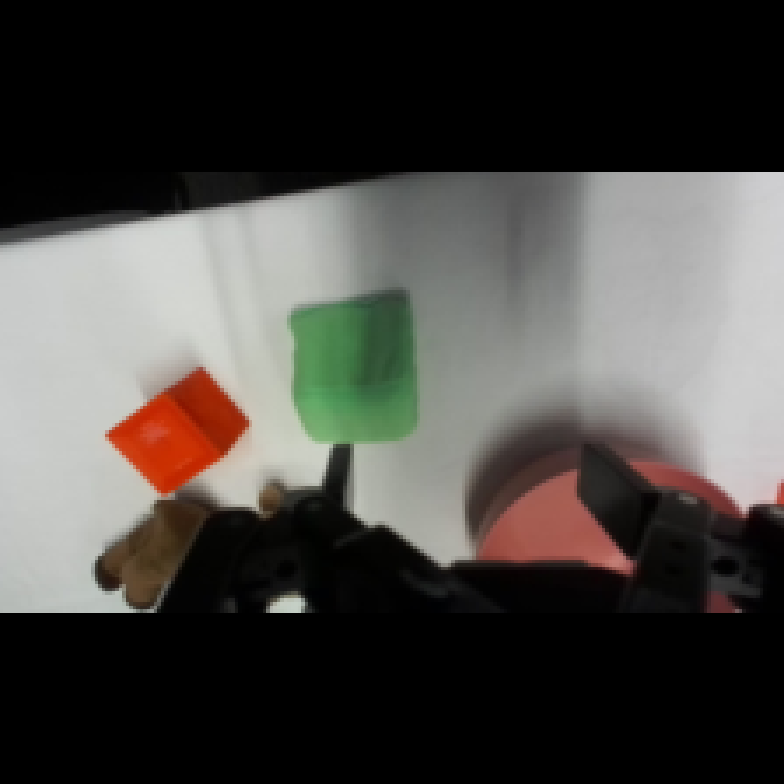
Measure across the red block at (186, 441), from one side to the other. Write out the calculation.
Physical size ≈ 5.2 cm
Opposite edges: (155, 399), (205, 466)
Size in pixels = √((205 - 155)² + (466 - 399)²) = 84 px
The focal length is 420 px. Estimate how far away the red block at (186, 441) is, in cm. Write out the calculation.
Distance from the camera = focal length × physical size / size in pixels = 420 × 5.2 / 84 = 26.0 cm
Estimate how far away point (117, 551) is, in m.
0.347
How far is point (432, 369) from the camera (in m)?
0.298
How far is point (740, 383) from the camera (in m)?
0.290
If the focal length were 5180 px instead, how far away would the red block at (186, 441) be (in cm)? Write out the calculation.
Distance from the camera = focal length × physical size / size in pixels = 5180 × 5.2 / 84 = 320.7 cm
